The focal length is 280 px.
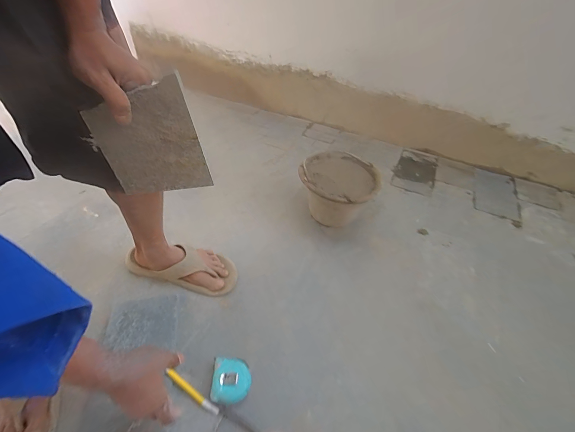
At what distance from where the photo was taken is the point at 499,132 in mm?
1121

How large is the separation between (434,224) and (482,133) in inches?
20.61

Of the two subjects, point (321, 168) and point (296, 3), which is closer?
point (321, 168)

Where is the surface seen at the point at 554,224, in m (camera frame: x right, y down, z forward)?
(0.912, 0.027, 0.973)

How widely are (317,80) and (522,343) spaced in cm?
119.5

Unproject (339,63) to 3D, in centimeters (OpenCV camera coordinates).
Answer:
(23.5, -68.1, 127.7)

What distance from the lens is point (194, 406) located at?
0.560 meters

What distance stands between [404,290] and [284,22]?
125.1cm

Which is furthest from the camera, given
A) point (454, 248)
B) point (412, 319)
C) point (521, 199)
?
point (521, 199)

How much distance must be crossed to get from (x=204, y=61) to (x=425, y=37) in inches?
42.15

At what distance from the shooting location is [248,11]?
1333 mm

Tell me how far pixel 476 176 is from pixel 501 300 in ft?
2.013

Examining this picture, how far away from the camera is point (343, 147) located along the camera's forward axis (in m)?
1.266

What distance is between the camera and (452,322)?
71.4cm

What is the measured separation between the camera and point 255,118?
1.504 meters

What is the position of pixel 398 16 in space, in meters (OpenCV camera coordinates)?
(0.404, -0.724, 1.033)

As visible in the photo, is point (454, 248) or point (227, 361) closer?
point (227, 361)

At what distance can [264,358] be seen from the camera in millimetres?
623

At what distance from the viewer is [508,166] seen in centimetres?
118.5

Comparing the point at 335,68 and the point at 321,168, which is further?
the point at 335,68

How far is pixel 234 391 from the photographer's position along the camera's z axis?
1.811ft

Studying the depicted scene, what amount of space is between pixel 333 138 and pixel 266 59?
519 millimetres

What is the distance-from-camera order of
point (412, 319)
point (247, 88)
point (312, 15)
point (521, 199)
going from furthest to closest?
1. point (247, 88)
2. point (312, 15)
3. point (521, 199)
4. point (412, 319)
